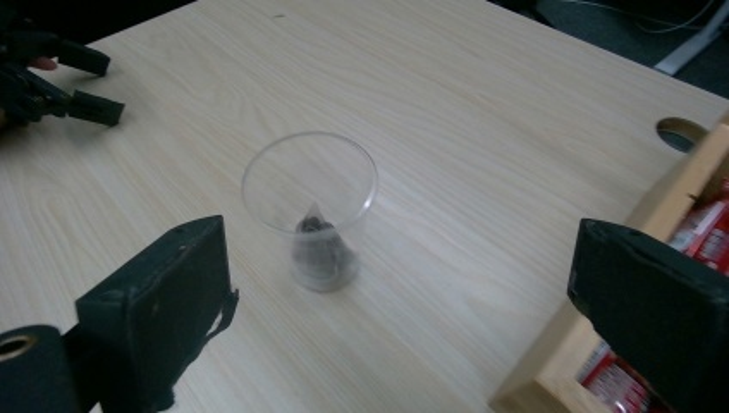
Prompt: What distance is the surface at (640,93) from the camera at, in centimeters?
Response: 38.2 cm

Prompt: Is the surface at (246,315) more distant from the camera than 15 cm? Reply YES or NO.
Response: YES

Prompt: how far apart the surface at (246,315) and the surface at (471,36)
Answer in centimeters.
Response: 39.4 cm

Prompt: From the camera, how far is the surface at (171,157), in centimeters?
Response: 33.3 cm

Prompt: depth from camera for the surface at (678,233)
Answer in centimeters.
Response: 20.2 cm

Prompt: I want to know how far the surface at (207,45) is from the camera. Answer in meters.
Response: 0.436 m

